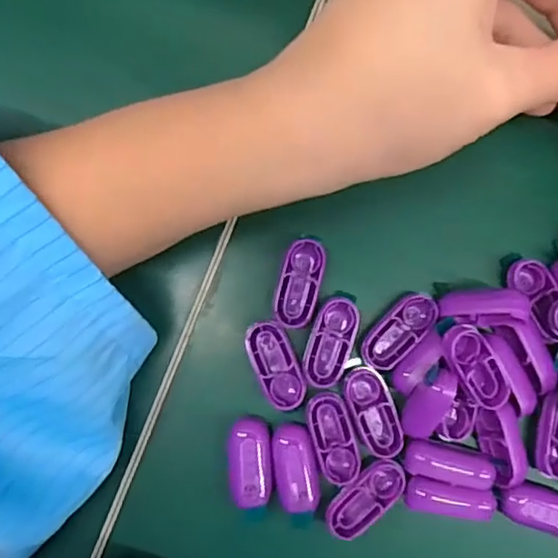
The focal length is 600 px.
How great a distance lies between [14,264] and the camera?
0.533ft

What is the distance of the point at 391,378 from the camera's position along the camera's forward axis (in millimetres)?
221

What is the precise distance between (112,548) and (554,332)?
0.610ft

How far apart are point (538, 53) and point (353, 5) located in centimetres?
5.6

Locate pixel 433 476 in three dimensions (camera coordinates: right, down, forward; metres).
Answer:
(0.057, 0.073, 0.216)

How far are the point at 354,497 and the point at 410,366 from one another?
0.053 metres

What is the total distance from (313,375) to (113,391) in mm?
72

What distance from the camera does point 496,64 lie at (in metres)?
0.167

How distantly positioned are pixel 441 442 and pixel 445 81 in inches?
5.16

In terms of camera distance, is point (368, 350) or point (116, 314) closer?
point (116, 314)

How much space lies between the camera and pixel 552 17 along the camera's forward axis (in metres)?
0.204

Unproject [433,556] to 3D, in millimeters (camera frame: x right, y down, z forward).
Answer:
(70, 125, 266)

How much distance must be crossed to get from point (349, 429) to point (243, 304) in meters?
0.067

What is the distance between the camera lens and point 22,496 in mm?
186

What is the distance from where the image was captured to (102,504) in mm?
226

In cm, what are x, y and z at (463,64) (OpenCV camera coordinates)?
(5.1, -5.9, 16.3)

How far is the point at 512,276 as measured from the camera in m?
0.229

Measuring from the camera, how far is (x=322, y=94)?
0.552 feet

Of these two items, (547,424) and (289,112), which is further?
(547,424)

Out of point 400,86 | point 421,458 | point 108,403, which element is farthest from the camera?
point 421,458

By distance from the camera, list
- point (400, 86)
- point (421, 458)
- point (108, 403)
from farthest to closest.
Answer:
point (421, 458), point (108, 403), point (400, 86)

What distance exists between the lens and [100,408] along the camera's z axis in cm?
19.3
